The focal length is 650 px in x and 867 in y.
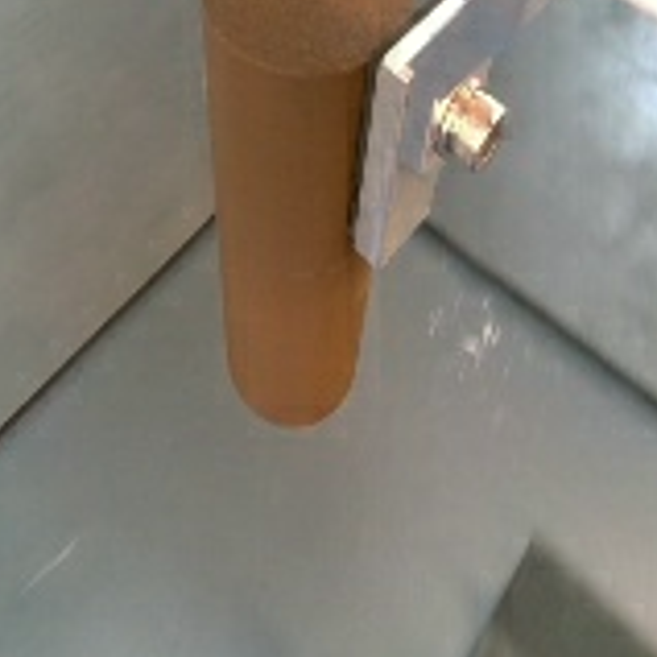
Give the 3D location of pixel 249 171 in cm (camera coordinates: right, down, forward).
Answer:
(-1.6, -2.4, 12.8)

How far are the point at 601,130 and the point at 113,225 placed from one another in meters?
0.299

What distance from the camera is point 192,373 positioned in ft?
1.277

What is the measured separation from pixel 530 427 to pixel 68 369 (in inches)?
10.88

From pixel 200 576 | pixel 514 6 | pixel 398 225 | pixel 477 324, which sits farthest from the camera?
pixel 477 324

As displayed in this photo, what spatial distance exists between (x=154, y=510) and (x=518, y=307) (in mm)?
244

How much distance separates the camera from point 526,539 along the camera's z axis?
0.360 metres

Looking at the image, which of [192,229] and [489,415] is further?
[192,229]

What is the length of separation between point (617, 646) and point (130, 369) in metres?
0.276

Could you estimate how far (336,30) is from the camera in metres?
0.116

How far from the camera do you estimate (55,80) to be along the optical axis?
1.194 feet

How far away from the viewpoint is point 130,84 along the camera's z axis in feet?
1.289

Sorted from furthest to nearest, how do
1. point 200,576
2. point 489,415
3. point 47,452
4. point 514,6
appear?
point 489,415, point 47,452, point 200,576, point 514,6

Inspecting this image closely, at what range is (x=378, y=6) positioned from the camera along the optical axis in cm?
11.9

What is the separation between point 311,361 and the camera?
0.169 metres

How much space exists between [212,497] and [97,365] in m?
0.099

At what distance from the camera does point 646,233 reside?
0.390 metres

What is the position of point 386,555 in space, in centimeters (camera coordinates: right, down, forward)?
(3.0, 8.9, 35.0)

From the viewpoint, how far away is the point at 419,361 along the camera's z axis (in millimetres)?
405

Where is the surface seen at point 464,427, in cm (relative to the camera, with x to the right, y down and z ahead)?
(7.8, 4.3, 38.6)

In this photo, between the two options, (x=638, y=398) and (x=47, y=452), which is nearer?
(x=47, y=452)

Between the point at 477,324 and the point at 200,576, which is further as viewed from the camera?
the point at 477,324
